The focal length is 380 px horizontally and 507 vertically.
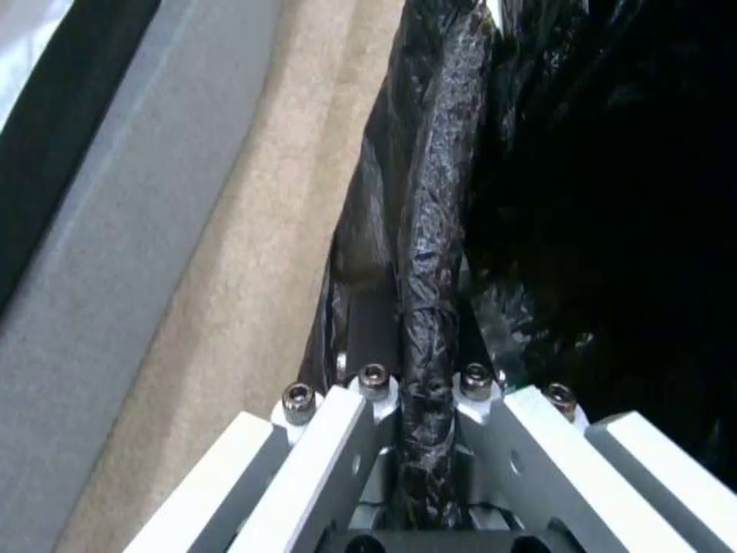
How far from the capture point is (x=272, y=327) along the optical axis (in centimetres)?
48.9

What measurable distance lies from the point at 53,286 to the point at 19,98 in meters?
0.131

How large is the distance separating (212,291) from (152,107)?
0.188 m

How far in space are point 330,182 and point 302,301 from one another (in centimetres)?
14.6

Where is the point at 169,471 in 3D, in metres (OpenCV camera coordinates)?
(-0.239, 0.170, 0.443)

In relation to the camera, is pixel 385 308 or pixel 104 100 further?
pixel 104 100

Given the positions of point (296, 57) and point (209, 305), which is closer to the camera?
point (209, 305)

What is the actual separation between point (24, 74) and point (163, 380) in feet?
0.981

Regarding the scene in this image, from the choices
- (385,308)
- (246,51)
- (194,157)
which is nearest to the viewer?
(385,308)

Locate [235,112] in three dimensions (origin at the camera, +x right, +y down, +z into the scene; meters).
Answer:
(-0.204, -0.190, 0.565)

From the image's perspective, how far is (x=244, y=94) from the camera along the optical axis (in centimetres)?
57.9

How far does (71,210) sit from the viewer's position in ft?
1.155

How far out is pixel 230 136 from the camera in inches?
22.21

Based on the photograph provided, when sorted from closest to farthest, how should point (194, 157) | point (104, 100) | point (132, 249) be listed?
point (104, 100) → point (132, 249) → point (194, 157)

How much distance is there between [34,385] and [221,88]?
13.47 inches

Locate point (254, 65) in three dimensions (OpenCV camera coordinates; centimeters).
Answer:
(-18.4, -25.5, 59.2)

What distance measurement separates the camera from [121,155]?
15.26 inches

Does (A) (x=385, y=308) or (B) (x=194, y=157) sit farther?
(B) (x=194, y=157)

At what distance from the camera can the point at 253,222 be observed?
0.549 meters

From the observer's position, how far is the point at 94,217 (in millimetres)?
373

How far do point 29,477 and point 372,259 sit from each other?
17.46 inches

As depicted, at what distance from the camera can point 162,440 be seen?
0.456 metres

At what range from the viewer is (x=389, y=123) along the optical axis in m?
0.137
